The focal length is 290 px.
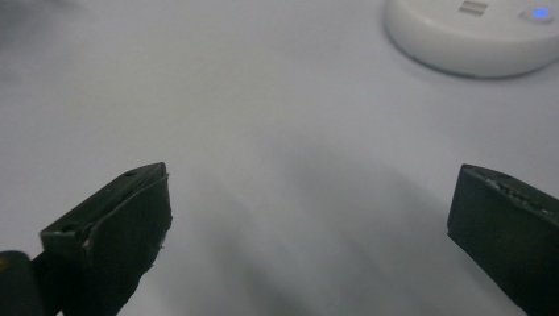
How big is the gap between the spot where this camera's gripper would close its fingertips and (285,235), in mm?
39

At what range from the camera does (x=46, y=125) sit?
0.191 m

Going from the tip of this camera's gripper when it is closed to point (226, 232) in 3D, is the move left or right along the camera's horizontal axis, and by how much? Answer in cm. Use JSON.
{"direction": "left", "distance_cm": 3.5}

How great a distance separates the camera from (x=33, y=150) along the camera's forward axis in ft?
0.588

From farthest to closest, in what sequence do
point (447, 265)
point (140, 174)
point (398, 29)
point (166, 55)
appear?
point (166, 55)
point (398, 29)
point (447, 265)
point (140, 174)

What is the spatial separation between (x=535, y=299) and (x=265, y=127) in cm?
13.8

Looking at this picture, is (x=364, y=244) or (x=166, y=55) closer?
(x=364, y=244)

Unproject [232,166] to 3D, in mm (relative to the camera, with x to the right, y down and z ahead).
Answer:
(-26, 5, 160)

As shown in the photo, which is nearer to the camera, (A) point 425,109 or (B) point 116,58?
(A) point 425,109

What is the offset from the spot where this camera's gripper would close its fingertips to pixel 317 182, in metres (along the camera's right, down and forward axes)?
(0.011, 0.006, 0.038)

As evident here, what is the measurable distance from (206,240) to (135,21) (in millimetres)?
222

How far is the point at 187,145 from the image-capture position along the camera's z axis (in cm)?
17.2

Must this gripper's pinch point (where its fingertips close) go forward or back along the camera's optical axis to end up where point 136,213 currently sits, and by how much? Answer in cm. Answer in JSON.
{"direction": "back", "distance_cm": 4.1}

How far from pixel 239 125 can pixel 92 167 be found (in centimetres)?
8.9

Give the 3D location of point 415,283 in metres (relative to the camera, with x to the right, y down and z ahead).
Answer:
(0.057, 0.053, 0.119)

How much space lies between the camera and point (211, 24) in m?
0.243

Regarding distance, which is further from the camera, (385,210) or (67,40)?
(67,40)

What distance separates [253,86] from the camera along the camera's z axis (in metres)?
0.196

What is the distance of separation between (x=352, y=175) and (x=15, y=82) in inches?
10.30

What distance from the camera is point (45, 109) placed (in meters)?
0.200

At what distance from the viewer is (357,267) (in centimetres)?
12.5

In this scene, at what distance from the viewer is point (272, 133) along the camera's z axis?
171 mm

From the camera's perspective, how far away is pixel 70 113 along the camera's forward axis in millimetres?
196

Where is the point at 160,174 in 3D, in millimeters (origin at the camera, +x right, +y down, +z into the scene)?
(-35, 5, 84)

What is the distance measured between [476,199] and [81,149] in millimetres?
203

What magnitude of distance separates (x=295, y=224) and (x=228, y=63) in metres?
0.133

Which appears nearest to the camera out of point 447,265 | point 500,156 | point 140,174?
point 140,174
